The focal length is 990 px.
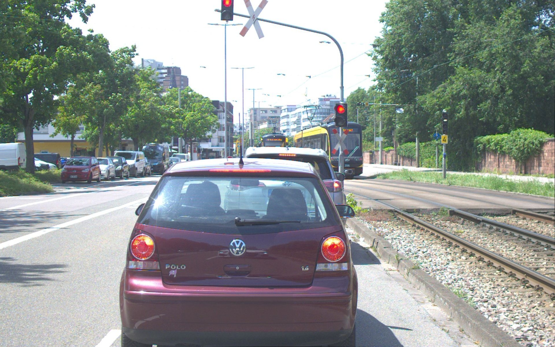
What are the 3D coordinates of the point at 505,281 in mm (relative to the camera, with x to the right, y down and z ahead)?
(2836, 1364, 12240)

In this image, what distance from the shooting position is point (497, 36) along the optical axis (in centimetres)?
7072

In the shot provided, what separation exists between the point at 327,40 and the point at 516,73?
33.2 m

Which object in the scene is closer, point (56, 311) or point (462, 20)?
point (56, 311)

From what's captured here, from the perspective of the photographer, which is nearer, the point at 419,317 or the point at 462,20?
the point at 419,317

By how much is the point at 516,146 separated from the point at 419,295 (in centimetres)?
4903

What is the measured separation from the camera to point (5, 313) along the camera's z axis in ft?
30.4

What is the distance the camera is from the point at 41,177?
50715 mm

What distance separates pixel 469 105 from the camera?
2731 inches

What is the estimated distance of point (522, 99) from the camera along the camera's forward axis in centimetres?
6898

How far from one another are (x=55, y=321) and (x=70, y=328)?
0.33m

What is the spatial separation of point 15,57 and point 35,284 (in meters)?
33.4

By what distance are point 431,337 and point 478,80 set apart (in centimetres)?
6180

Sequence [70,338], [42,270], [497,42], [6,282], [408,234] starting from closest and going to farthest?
[70,338]
[6,282]
[42,270]
[408,234]
[497,42]

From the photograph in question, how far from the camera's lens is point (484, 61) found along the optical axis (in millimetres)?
71258

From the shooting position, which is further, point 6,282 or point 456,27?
point 456,27

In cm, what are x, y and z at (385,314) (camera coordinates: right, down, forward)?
(108, 141, 969)

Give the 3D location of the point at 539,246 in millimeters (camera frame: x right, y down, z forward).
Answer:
(4490, 1288, 16871)

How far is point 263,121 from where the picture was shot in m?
69.8

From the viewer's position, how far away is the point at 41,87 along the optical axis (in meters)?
50.9

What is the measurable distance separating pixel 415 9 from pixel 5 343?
6677 centimetres

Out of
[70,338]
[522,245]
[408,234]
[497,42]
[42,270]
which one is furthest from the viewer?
[497,42]

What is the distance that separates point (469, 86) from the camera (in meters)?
69.2
